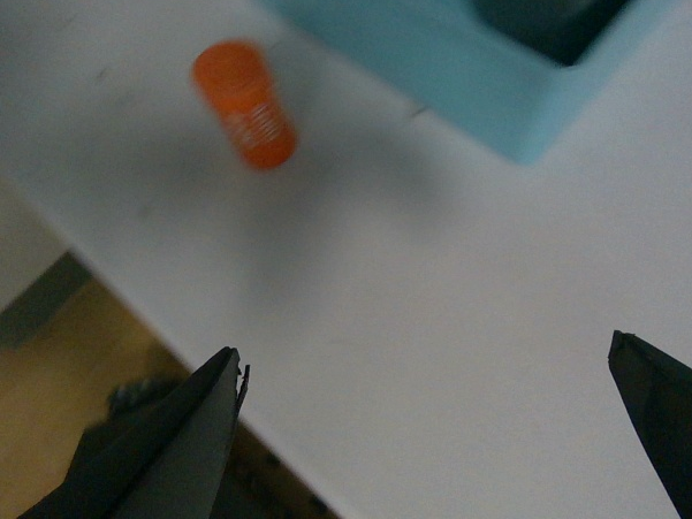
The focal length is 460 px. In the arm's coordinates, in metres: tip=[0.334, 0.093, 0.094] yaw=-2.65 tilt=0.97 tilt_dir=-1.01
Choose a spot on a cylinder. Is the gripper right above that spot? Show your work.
Cylinder: at (244, 105)
Where the gripper would land: (407, 423)
Gap right in the picture ≈ -0.097 m
Gap up in the picture ≈ 0.178 m
Picture right, in the arm's axes = (cos(yaw), sin(yaw)) = (cos(-2.65), sin(-2.65)) = (-0.882, -0.472)
Picture up, in the arm's axes = (-sin(yaw), cos(yaw)) = (0.472, -0.882)
Move = gap right × picture right + gap up × picture up = -0.097 × (-0.882, -0.472) + 0.178 × (0.472, -0.882) = (0.170, -0.111) m
New position = tip + move = (0.334, 0.093) + (0.170, -0.111) = (0.504, -0.018) m
Distance to move = √(0.170² + (-0.111)²) = 0.203 m
Lined up (within 0.02 m)? 0.203 ≥ 0.02, so no
